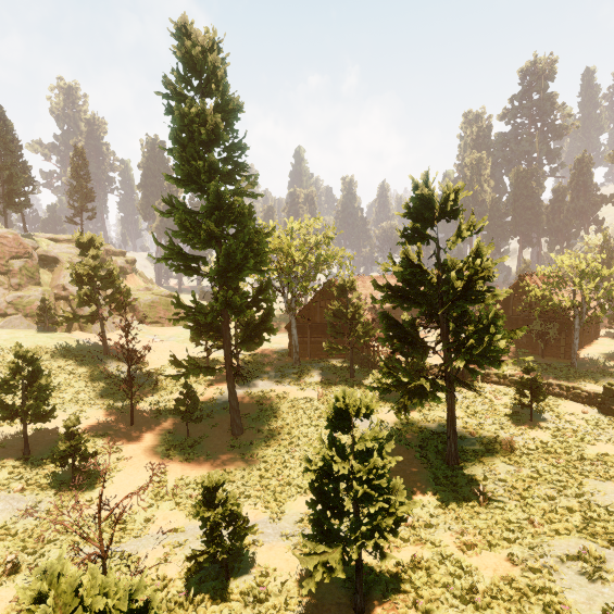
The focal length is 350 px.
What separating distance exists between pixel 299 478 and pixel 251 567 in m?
6.79

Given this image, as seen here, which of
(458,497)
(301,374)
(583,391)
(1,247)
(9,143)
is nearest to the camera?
(458,497)

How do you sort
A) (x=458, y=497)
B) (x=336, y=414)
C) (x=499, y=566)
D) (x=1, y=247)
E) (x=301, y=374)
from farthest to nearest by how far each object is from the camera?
(x=1, y=247), (x=301, y=374), (x=458, y=497), (x=499, y=566), (x=336, y=414)

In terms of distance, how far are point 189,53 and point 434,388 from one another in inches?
846

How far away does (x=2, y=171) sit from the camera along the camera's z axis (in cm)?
4380

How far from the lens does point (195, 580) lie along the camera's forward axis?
11.3 metres

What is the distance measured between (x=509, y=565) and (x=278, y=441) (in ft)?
44.8

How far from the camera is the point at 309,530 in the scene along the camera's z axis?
13.9 metres

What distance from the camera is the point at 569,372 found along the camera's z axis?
29845 millimetres

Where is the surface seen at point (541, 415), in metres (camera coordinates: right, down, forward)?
(15.03, 6.96, 22.11)

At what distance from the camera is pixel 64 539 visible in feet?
45.8

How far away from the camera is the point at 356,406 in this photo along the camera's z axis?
908 cm

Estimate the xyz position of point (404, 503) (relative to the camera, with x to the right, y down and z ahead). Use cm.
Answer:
(290, 583, 1030)

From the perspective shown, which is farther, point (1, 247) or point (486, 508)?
point (1, 247)

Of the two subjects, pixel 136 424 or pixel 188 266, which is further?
pixel 136 424

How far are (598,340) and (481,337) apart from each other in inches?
1451

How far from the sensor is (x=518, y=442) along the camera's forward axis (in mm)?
19196

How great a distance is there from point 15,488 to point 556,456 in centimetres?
2645

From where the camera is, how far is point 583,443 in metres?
18.5

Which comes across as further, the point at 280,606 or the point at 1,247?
the point at 1,247

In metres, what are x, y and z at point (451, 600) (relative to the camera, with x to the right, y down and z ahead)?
(3.98, 8.07, 9.54)

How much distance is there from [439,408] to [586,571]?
13793 mm

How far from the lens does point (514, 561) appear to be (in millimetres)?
10867
